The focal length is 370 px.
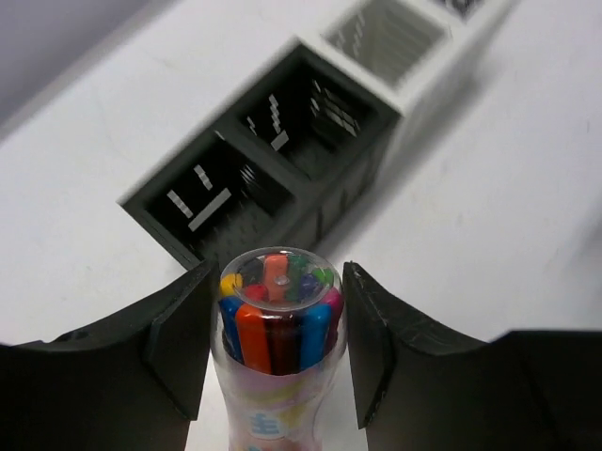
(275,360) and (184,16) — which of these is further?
(184,16)

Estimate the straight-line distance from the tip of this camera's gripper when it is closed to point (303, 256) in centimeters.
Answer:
1.3

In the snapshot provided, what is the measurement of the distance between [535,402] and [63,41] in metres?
0.55

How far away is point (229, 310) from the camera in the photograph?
116 millimetres

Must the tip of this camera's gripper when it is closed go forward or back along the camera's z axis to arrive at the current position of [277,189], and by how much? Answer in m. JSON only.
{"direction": "forward", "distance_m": 0.131}

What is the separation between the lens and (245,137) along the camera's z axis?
10.84 inches

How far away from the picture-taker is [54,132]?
433 millimetres

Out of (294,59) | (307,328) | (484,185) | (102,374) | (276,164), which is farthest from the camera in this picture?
(484,185)

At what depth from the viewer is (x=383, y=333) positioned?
0.08 m

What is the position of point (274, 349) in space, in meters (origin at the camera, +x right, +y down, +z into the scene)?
(-0.006, 0.037, 0.114)

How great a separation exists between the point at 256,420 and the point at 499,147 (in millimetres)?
407

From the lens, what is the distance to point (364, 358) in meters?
0.10

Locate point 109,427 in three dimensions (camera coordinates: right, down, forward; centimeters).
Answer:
(-3.4, 3.6, 6.7)

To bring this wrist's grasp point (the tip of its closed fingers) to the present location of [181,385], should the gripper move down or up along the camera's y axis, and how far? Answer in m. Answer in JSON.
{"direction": "down", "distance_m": 0.026}

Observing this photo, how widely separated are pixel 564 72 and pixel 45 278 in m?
0.64

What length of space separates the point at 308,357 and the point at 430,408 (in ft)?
0.21

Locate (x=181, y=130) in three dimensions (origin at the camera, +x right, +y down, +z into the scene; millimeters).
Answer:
(-132, -116, 430)

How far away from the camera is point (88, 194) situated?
407 millimetres

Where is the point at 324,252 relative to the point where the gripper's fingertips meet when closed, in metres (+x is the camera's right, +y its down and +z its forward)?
(0.037, 0.007, 0.231)

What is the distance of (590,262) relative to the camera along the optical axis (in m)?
0.37

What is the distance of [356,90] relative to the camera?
28.0 cm

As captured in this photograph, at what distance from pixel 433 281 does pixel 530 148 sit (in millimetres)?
198

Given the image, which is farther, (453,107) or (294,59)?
(453,107)

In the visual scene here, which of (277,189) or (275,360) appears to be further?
(277,189)

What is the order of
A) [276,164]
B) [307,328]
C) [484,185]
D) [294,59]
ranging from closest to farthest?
[307,328], [276,164], [294,59], [484,185]

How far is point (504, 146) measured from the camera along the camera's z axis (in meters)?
0.42

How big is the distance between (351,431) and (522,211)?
0.933 feet
